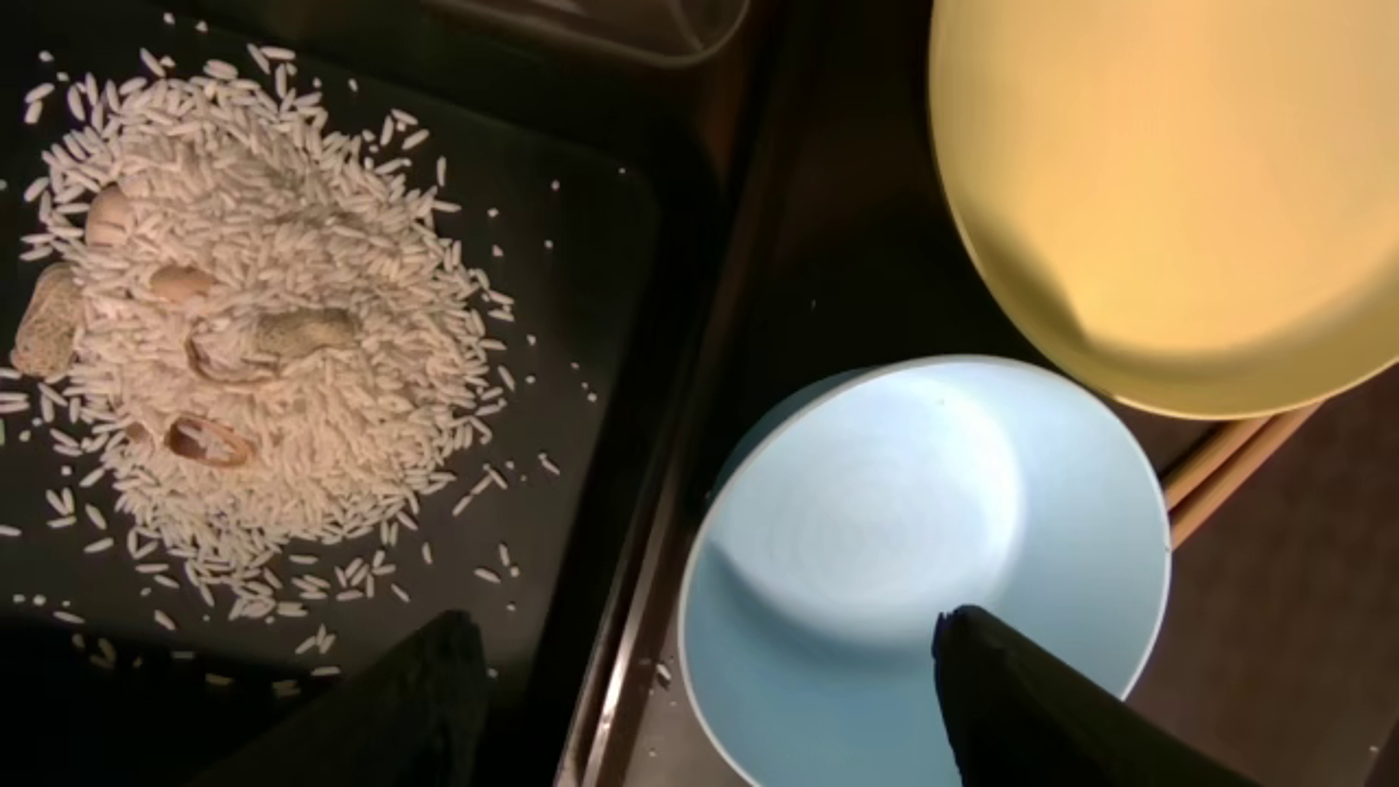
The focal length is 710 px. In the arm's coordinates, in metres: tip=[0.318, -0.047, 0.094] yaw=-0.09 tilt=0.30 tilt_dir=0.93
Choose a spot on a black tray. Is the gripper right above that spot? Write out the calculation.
Black tray: at (608, 291)
Going straight down, the gripper lands at: (642, 444)
Offset right in the image ≈ -0.009 m
Offset up in the image ≈ 0.041 m
Image right, in the arm's axes = (cos(yaw), sin(yaw)) = (cos(-0.09), sin(-0.09)) = (0.996, -0.090)
Image up, in the arm's axes = (-sin(yaw), cos(yaw)) = (0.090, 0.996)
Move = offset right · image right + offset up · image up = -0.009 · (0.996, -0.090) + 0.041 · (0.090, 0.996) = (-0.005, 0.042) m
New position = tip + move = (0.318, -0.047) + (-0.005, 0.042) = (0.313, -0.005) m
Distance to move = √((-0.005)² + 0.042²) = 0.042 m
Lined up (within 0.02 m)? 0.042 ≥ 0.02, so no
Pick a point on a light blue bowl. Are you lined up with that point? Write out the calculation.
Light blue bowl: at (945, 488)
Going straight down, the gripper lands at: (642, 444)
Offset right in the image ≈ 0.087 m
Offset up in the image ≈ -0.014 m
Image right, in the arm's axes = (cos(yaw), sin(yaw)) = (cos(-0.09), sin(-0.09)) = (0.996, -0.090)
Image up, in the arm's axes = (-sin(yaw), cos(yaw)) = (0.090, 0.996)
Move = offset right · image right + offset up · image up = 0.087 · (0.996, -0.090) + (-0.014) · (0.090, 0.996) = (0.085, -0.022) m
New position = tip + move = (0.318, -0.047) + (0.085, -0.022) = (0.403, -0.069) m
Distance to move = √(0.085² + (-0.022)²) = 0.088 m
Lined up (within 0.02 m)? 0.088 ≥ 0.02, so no
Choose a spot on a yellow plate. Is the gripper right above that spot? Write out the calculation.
Yellow plate: at (1168, 130)
Going straight down, the gripper lands at: (642, 444)
Offset right in the image ≈ 0.143 m
Offset up in the image ≈ 0.086 m
Image right, in the arm's axes = (cos(yaw), sin(yaw)) = (cos(-0.09), sin(-0.09)) = (0.996, -0.090)
Image up, in the arm's axes = (-sin(yaw), cos(yaw)) = (0.090, 0.996)
Move = offset right · image right + offset up · image up = 0.143 · (0.996, -0.090) + 0.086 · (0.090, 0.996) = (0.150, 0.073) m
New position = tip + move = (0.318, -0.047) + (0.150, 0.073) = (0.468, 0.026) m
Distance to move = √(0.150² + 0.073²) = 0.167 m
Lined up (within 0.02 m)? 0.167 ≥ 0.02, so no
